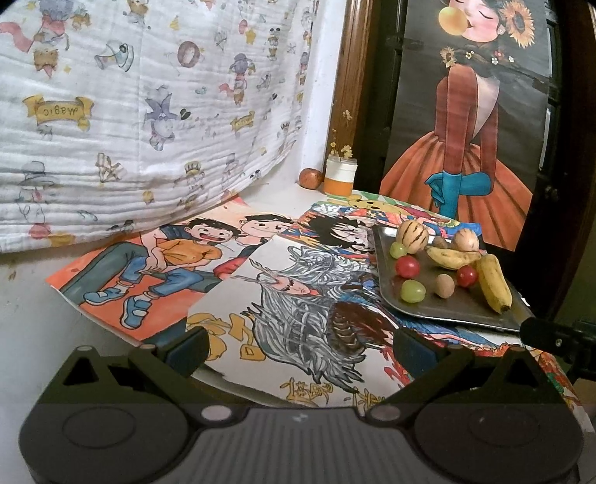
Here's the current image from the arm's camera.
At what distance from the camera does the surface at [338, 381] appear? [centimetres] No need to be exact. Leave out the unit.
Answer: 16
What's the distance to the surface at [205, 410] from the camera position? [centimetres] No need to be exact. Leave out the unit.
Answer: 6
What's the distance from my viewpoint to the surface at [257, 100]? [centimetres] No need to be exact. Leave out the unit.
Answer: 45
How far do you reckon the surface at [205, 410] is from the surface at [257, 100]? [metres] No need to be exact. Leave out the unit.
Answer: 0.49
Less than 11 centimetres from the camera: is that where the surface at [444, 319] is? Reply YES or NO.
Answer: NO
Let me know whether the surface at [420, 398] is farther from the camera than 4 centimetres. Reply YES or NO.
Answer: YES
